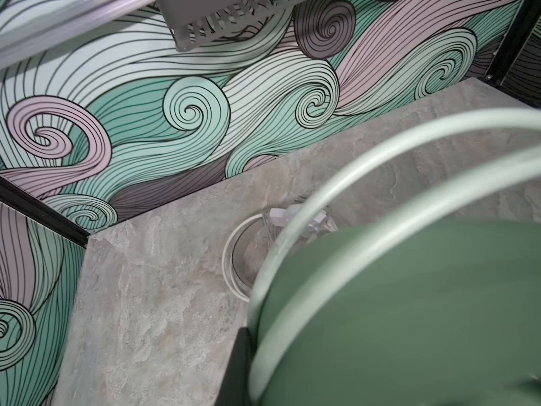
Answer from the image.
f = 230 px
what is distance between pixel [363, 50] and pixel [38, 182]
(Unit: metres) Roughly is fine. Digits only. 0.79
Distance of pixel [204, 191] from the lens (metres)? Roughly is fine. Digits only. 0.61
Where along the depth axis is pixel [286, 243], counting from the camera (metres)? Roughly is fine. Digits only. 0.08
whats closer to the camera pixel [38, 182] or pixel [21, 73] pixel [21, 73]
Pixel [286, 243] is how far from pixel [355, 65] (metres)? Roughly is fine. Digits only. 0.59
